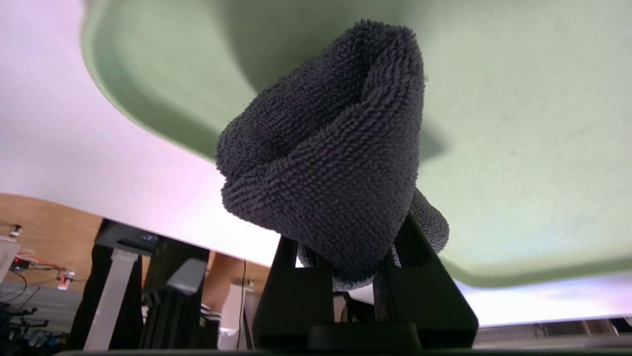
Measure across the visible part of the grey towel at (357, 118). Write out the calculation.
Actual size ≈ 6.2 cm
Edges: (277, 231), (415, 38)
Size in the image = √((415 − 277)² + (231 − 38)²) = 237 px
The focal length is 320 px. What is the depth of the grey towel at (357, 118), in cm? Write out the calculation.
Distance = focal length × actual size / size in the image = 320 × 6.2 / 237 = 8.4 cm
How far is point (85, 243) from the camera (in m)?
2.390
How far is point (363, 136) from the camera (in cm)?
7.5
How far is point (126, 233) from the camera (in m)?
0.432
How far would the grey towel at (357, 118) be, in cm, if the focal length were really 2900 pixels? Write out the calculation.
Distance = focal length × actual size / size in the image = 2900 × 6.2 / 237 = 75.9 cm
